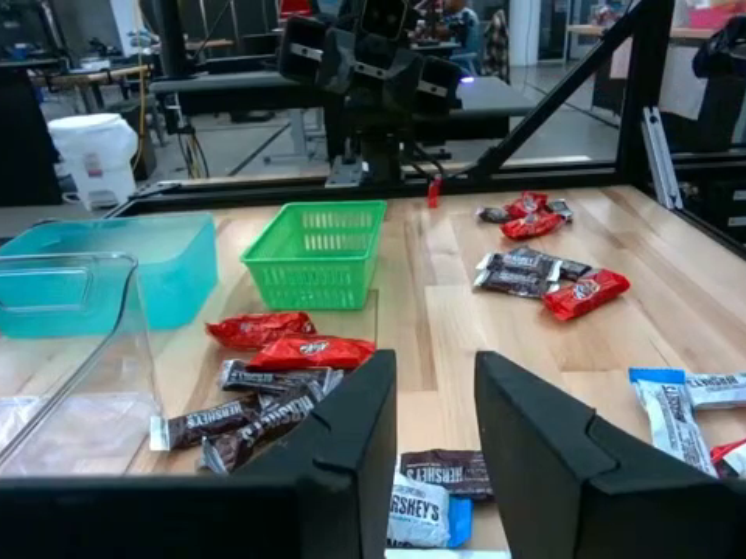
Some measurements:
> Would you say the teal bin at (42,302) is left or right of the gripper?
left
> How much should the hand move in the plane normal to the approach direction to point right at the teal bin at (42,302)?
30.3 cm left, then 10.1 cm down
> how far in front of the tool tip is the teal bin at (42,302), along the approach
28.9 cm
